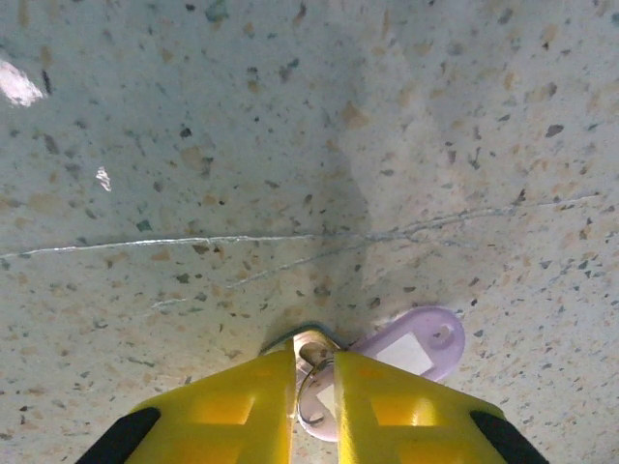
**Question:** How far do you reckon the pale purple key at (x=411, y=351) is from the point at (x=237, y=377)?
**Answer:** around 4.6 centimetres

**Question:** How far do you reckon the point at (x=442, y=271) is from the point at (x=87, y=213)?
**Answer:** around 7.7 centimetres

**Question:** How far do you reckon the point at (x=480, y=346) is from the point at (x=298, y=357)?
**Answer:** around 5.4 centimetres

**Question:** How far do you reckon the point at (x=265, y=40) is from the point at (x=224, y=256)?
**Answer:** around 4.2 centimetres

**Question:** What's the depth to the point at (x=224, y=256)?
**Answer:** around 7.8 centimetres

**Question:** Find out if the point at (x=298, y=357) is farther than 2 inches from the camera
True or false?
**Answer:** true

